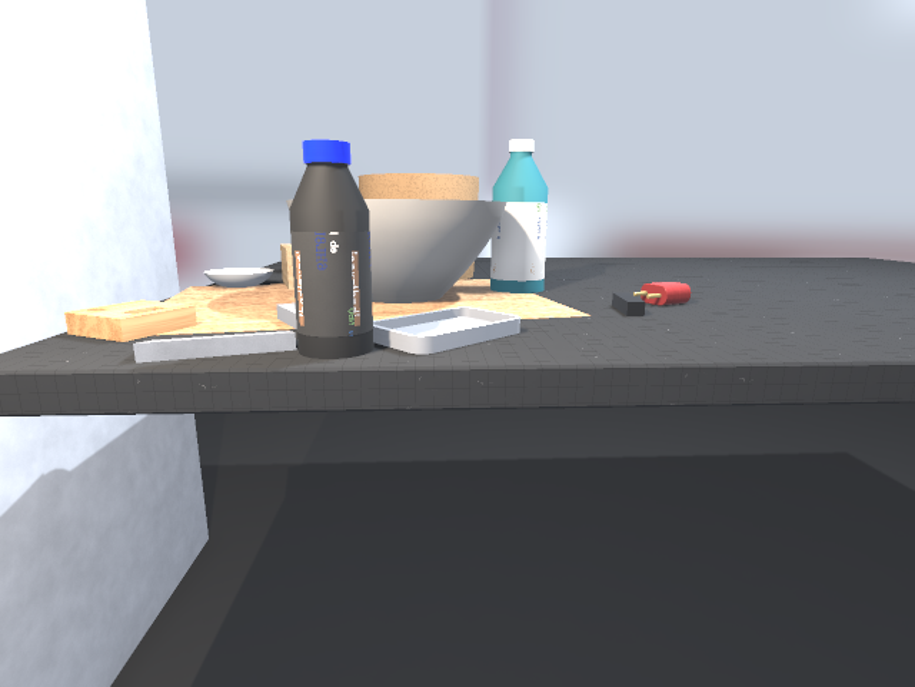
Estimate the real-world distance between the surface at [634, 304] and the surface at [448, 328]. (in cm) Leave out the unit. 19.2
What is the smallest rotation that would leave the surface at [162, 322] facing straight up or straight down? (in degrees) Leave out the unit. 90
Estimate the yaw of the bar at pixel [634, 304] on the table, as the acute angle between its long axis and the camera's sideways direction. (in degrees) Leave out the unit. 87
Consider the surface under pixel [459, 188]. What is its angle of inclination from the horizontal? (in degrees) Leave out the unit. 89
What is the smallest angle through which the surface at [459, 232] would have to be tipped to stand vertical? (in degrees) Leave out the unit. 29
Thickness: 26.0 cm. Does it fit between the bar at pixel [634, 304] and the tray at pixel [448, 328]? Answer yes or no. no
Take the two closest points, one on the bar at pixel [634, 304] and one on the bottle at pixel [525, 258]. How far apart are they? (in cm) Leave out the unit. 11.1
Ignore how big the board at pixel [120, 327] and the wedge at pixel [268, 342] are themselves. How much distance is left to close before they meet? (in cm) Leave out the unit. 1.2
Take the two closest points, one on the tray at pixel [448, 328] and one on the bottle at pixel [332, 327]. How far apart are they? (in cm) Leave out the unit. 0.4
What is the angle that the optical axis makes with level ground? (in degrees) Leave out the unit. 14
